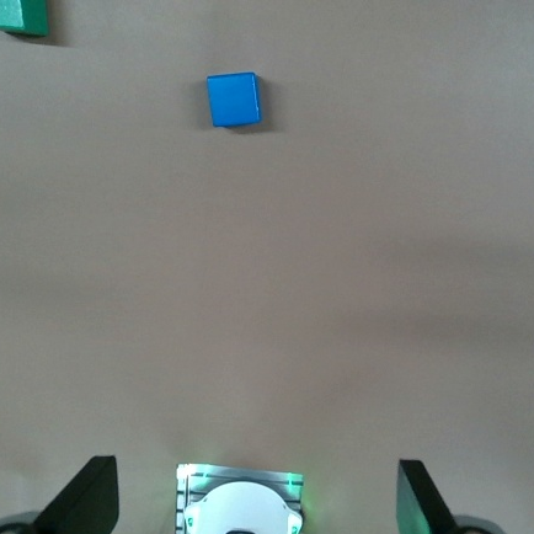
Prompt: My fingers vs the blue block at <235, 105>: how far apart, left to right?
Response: left 47 mm

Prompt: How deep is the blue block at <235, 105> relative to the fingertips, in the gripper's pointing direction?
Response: 357 mm

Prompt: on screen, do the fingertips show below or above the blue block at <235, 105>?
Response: below

